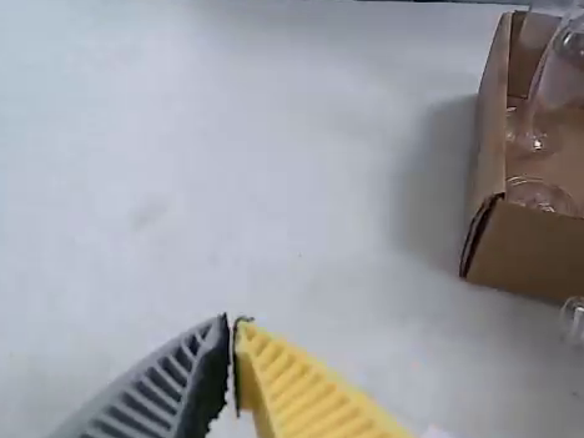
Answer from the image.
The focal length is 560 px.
Pixel x=102, y=157 is how far from pixel x=347, y=315? Answer in mm. No need to be exact. Number only. 175
I'd like the distance from the camera to pixel x=388, y=333. Answer in mm. No need to be exact. Number only. 262
How long would a straight line from pixel x=266, y=211 to pixel x=388, y=333 be? Answer in mm. No need to be exact. Number only. 96
I'd like the distance from the camera to pixel x=517, y=408. Answer in mm. No need to be exact. Number only. 240
